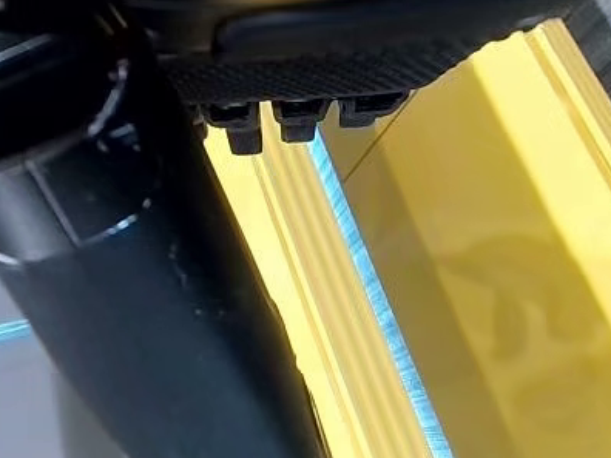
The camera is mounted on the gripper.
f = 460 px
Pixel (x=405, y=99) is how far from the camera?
0.10 m
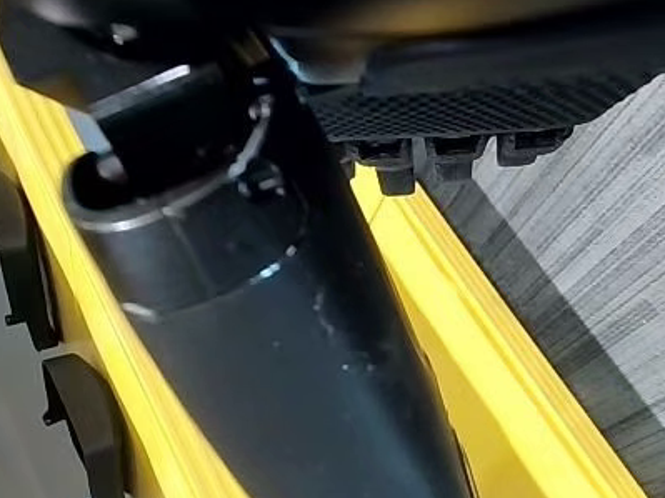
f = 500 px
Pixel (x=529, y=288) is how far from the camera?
0.83 m
